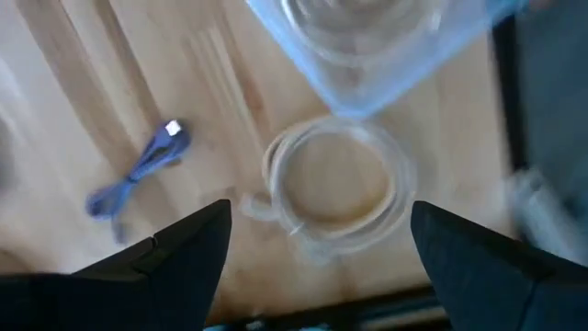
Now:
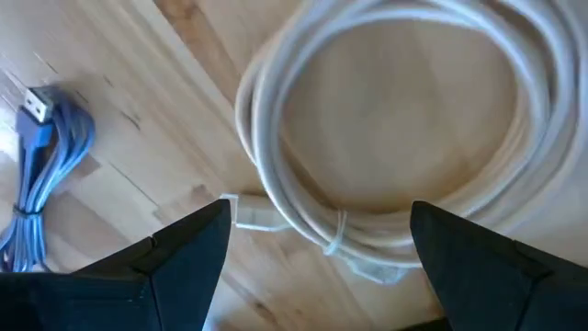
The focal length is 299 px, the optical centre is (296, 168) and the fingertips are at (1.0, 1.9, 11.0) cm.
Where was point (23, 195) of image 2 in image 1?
[134, 170]
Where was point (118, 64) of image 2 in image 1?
[217, 118]
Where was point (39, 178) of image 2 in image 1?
[150, 163]
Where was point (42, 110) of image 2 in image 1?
[175, 130]
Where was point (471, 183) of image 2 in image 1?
[369, 213]
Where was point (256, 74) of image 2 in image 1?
[282, 139]
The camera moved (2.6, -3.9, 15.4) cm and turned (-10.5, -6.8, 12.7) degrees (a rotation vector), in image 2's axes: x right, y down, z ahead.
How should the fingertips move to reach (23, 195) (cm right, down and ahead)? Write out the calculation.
Match in image 1: (134, 170)
Lens distortion: small
Corrected for the turn = (134, 170) rotated by (10.5, 6.8, -12.7) degrees = (175, 147)
Parallax in x = 175 - 23 = 152 px
Pixels from centre = 175 - 296 = -121 px
Depth = (focal length * move right - pixels from centre * move ahead) / parallax = (299 * 2.6 - (-121) * 15.4) / 152 = (777.4 - (-1863.4)) / 152 = 2640.8 / 152 = 17.4 cm
Right of the camera: about -16.1 cm
Down from the camera: about 1.6 cm
Offset = (right, down, depth) - fingertips = (-16.1, 1.6, 17.4) - (1.0, 1.9, 11.0) = (-17.1, -0.3, 6.4) cm
Would closing now pinch that exact spot? no
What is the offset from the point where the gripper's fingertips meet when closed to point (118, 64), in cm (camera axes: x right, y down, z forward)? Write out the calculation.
Match in image 1: (217, 118)
Lens distortion: small
Corrected for the turn = (217, 118) rotated by (10.5, 6.8, -12.7) degrees = (236, 77)
Parallax in x = 236 - 118 = 118 px
Pixels from centre = 236 - 296 = -60 px
Depth = (focal length * move right - pixels from centre * move ahead) / parallax = (299 * 2.6 - (-60) * 15.4) / 118 = (777.4 - (-924)) / 118 = 1701.4 / 118 = 14.4 cm
Right of the camera = (x - centre x) * depth / focal length = (118 - 296) * 14.4 / 299 = -8.6 cm
Down from the camera = (y - centre y) * depth / focal length = (64 - 168) * 14.4 / 299 = -5.0 cm
Offset = (right, down, depth) - fingertips = (-8.6, -5.0, 14.4) - (1.0, 1.9, 11.0) = (-9.6, -6.9, 3.4) cm
Would closing now pinch that exact spot? no
